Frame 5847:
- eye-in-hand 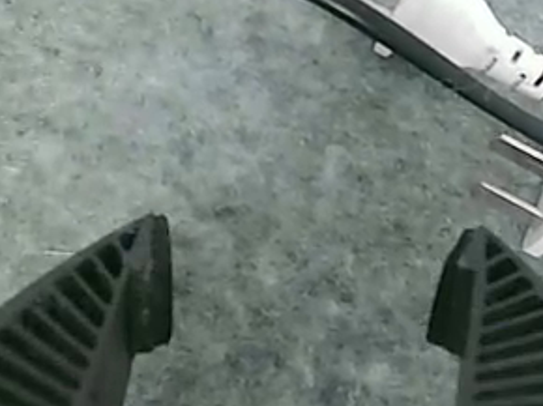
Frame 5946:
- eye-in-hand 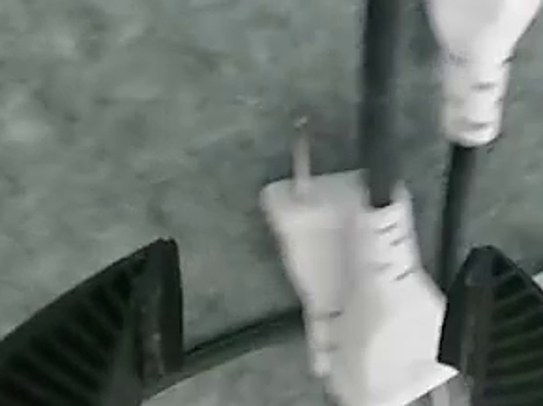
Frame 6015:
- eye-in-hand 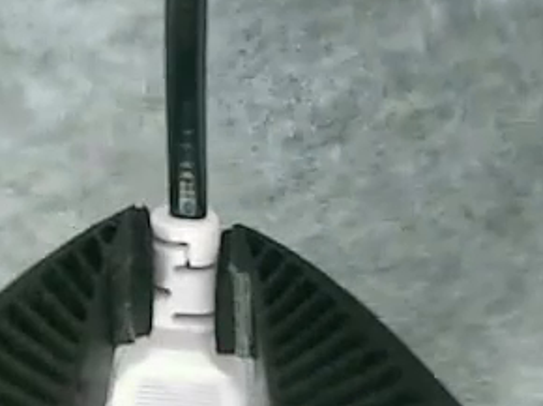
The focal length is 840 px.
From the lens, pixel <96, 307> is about eleven centimetres away.
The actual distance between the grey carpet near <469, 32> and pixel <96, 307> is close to ten centimetres.
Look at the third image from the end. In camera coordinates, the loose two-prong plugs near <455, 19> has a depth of eighteen centimetres.
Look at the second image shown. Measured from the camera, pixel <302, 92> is fifteen centimetres away.
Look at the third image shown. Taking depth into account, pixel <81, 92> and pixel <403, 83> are seven centimetres apart.
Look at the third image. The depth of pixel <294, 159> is nineteen centimetres.
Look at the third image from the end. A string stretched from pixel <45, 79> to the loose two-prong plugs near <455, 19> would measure nine centimetres.
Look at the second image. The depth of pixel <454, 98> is fifteen centimetres.
